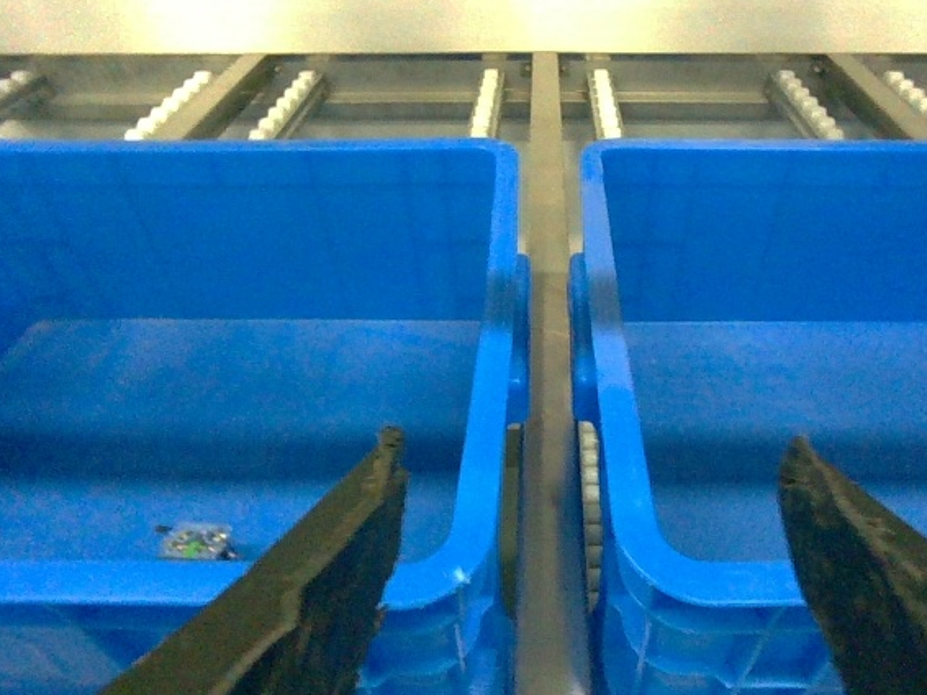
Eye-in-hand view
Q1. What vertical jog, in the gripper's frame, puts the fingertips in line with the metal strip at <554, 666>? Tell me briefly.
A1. Should be 244 millimetres down.

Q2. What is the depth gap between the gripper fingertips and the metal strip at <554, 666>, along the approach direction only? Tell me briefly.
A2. The metal strip at <554, 666> is 120 millimetres ahead.

